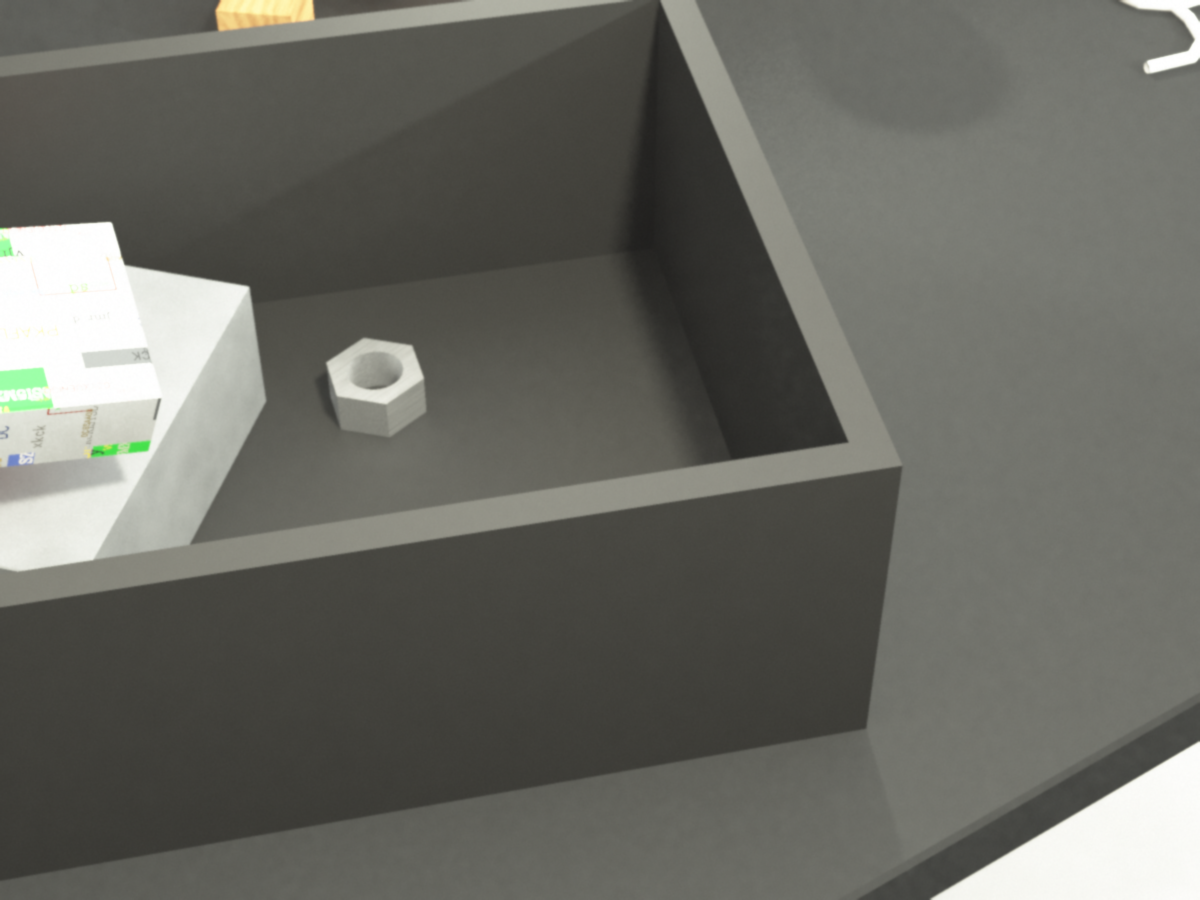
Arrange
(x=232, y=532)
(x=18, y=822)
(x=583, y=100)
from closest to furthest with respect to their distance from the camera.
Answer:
1. (x=18, y=822)
2. (x=232, y=532)
3. (x=583, y=100)

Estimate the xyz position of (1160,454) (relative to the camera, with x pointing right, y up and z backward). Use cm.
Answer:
(20.4, -0.2, -78.9)

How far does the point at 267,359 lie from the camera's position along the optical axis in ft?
2.694

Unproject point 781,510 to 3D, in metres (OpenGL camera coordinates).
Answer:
(0.052, -0.017, -0.618)

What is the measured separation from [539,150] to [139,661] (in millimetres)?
297

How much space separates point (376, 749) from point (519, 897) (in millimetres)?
62

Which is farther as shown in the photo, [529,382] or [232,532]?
[529,382]

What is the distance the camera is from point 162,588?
1.922 ft

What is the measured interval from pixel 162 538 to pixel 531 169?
0.683ft

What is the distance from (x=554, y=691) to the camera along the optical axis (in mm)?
652

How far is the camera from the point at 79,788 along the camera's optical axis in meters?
0.636

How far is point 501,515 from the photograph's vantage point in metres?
0.602

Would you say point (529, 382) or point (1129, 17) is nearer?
point (529, 382)

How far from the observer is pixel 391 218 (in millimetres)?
830

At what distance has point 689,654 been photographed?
654mm

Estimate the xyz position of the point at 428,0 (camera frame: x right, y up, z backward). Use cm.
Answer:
(-7.9, 20.7, -100.1)

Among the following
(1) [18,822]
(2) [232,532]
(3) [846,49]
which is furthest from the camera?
(3) [846,49]

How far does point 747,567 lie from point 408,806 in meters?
0.136

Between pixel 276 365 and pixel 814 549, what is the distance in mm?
269

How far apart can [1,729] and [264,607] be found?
0.084 m

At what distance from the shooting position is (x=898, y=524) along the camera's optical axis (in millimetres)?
764

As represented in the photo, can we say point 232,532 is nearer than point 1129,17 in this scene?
Yes

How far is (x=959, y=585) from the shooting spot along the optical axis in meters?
0.744
